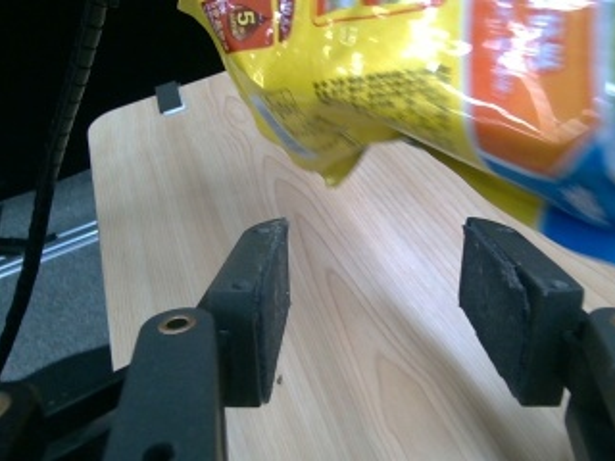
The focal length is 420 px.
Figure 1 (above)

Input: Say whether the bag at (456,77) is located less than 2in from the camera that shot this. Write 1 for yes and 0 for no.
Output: 0
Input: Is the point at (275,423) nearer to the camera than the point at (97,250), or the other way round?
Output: That would be the point at (275,423).
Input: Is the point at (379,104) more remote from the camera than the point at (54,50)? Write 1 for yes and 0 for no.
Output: 0
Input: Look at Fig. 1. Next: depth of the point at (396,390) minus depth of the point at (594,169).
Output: by 4.0in
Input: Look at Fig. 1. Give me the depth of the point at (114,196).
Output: Estimated at 12.8in.
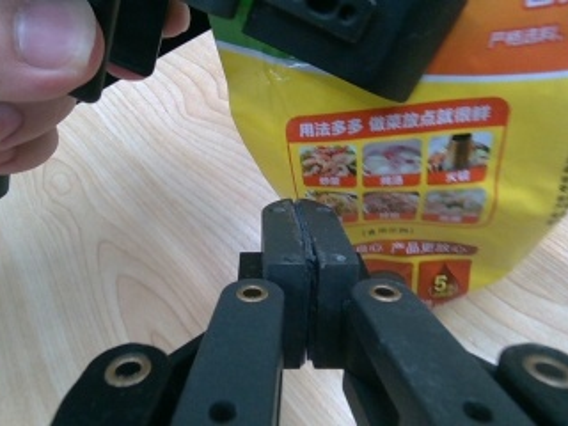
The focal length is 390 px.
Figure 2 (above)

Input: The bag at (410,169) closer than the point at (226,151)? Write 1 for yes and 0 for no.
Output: 1
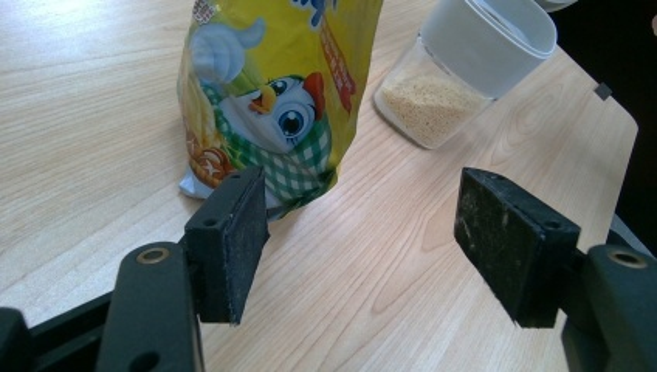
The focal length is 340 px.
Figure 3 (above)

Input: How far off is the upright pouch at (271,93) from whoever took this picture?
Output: About 5.0in from the camera.
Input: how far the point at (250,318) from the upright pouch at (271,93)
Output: Around 4.2in, point to point.
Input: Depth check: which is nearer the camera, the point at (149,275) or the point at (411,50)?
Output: The point at (149,275) sits closer.
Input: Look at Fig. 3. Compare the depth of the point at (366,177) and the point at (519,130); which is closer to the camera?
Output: The point at (366,177).
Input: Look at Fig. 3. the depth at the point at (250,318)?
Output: Approximately 6.4in.
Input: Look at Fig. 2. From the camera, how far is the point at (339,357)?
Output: That's 3.2in.
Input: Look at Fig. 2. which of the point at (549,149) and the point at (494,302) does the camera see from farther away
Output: Farther: the point at (494,302)
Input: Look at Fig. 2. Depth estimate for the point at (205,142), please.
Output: About 9.5in.
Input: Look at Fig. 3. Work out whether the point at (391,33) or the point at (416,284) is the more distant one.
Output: Farther: the point at (391,33)
